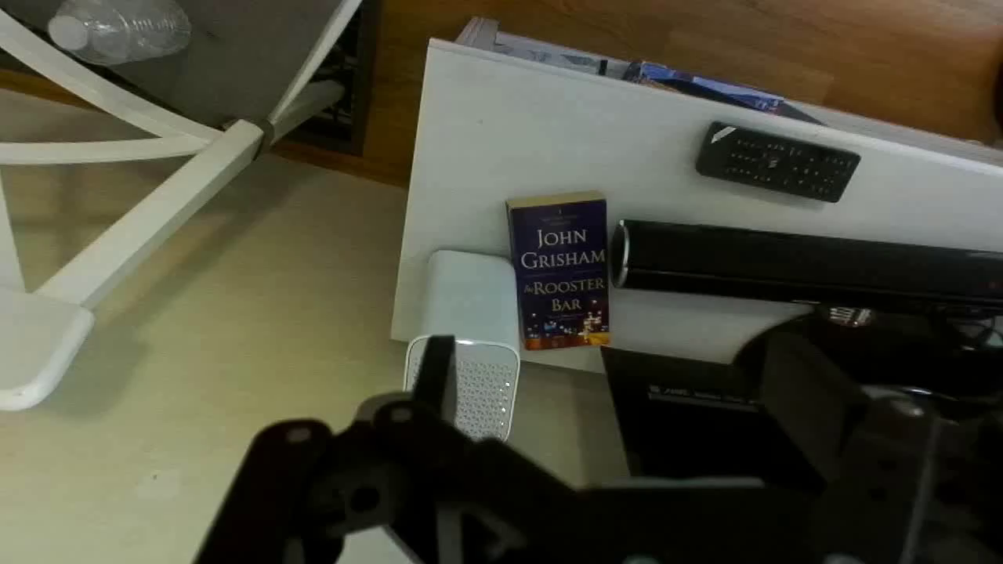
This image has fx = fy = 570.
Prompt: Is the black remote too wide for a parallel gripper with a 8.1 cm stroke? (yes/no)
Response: No.

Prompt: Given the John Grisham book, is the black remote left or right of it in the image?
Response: Right.

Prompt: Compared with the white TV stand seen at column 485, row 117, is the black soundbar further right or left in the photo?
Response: Right.

